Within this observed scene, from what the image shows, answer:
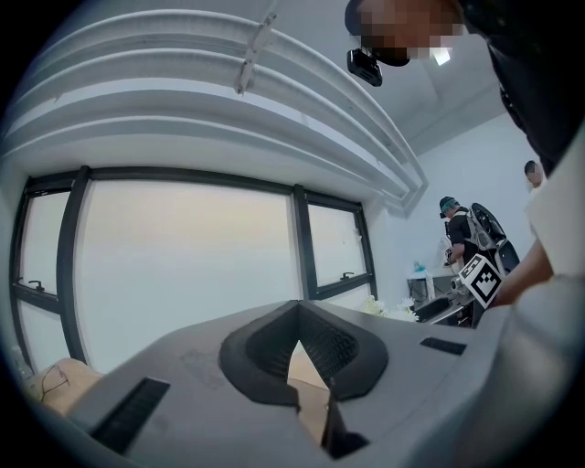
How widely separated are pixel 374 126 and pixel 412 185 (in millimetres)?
1138

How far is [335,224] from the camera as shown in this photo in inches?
51.51

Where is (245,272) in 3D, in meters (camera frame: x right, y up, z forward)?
(-0.307, -0.248, 0.821)

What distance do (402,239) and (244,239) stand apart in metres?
2.00

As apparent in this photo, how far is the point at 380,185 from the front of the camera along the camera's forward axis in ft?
5.10

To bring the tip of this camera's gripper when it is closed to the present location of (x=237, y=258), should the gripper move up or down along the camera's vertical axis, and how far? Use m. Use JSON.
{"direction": "down", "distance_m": 0.102}

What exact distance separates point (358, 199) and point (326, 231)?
0.65m

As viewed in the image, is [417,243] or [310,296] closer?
[310,296]

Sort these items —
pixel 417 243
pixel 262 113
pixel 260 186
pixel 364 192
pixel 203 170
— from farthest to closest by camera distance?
pixel 417 243 > pixel 364 192 > pixel 260 186 > pixel 203 170 > pixel 262 113

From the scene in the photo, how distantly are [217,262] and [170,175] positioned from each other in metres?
0.62

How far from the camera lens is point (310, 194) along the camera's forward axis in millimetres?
1165

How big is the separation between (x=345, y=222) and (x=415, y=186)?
146.7 centimetres

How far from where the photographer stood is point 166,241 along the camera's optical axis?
2.024 ft

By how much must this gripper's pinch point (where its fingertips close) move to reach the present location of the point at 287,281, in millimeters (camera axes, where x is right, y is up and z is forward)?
(-58, -289, 847)

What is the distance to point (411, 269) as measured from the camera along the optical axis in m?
1.60

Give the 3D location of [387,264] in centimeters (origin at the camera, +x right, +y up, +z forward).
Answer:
(99.6, -33.8, 131.0)

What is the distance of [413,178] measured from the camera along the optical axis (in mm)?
1680

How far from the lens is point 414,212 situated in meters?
1.83

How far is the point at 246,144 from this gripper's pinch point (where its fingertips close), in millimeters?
804

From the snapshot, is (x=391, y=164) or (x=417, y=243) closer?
(x=391, y=164)

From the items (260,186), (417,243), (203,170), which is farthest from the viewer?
(417,243)

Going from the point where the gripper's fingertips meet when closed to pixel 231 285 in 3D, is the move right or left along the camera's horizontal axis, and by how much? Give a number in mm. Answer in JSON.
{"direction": "left", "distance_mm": 384}

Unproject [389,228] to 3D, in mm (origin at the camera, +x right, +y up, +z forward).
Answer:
(1040, 47, 1337)

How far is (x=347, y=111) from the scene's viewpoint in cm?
147.2

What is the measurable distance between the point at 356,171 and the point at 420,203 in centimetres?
149.9

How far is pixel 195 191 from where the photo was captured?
0.76m

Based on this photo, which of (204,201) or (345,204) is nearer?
(204,201)
